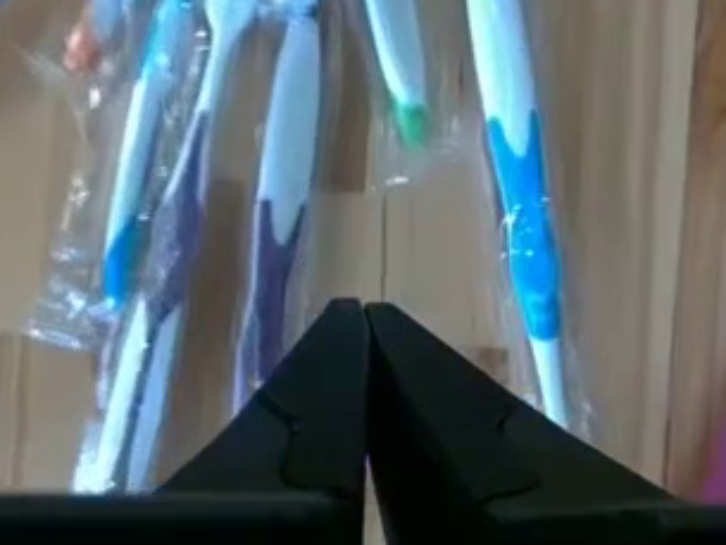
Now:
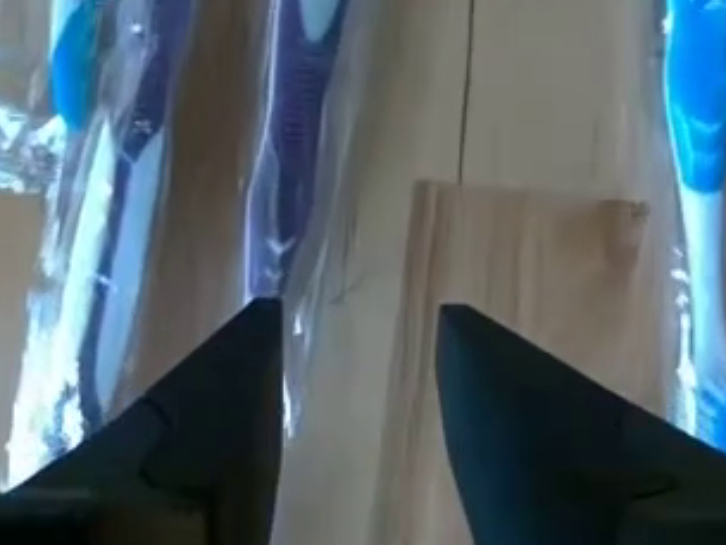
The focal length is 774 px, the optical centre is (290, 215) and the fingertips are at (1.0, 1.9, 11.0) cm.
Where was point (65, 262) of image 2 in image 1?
[108, 396]
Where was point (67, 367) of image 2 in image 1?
[108, 468]
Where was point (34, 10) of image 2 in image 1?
[98, 228]
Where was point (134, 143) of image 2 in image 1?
[161, 314]
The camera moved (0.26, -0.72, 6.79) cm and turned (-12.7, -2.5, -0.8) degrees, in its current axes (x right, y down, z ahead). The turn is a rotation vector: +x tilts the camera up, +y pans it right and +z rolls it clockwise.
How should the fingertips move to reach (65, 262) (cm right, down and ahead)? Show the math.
Match in image 1: (108, 396)
Lens distortion: small
Without the rotation = (108, 396) rotated by (12.7, 2.5, 0.8) degrees = (146, 218)
Parallax in x = 146 - 65 = 81 px
Pixels from centre = 146 - 290 = -144 px
Depth = (focal length · move right - pixels from centre · move ahead) / parallax = (774 · 0.26 - (-144) · 6.79) / 81 = (201.24 - (-977.76)) / 81 = 1179 / 81 = 14.6 cm
Right of the camera = (x - centre x) · depth / focal length = (65 - 290) · 14.6 / 774 = -4.2 cm
Down from the camera = (y - centre y) · depth / focal length = (262 - 215) · 14.6 / 774 = 0.9 cm
Offset = (right, down, depth) - fingertips = (-4.2, 0.9, 14.6) - (1.0, 1.9, 11.0) = (-5.2, -1.0, 3.6) cm
Between the fingers? no
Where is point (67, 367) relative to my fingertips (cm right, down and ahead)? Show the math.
Match in image 1: (108, 468)
Lens distortion: small
Without the rotation = (108, 468) rotated by (12.7, 2.5, 0.8) degrees = (149, 285)
Parallax in x = 149 - 67 = 82 px
Pixels from centre = 149 - 290 = -141 px
Depth = (focal length · move right - pixels from centre · move ahead) / parallax = (774 · 0.26 - (-141) · 6.79) / 82 = (201.24 - (-957.39)) / 82 = 1158.63 / 82 = 14.1 cm
Right of the camera = (x - centre x) · depth / focal length = (67 - 290) · 14.1 / 774 = -4.1 cm
Down from the camera = (y - centre y) · depth / focal length = (367 - 215) · 14.1 / 774 = 2.8 cm
Offset = (right, down, depth) - fingertips = (-4.1, 2.8, 14.1) - (1.0, 1.9, 11.0) = (-5.1, 0.9, 3.1) cm
Between the fingers? no
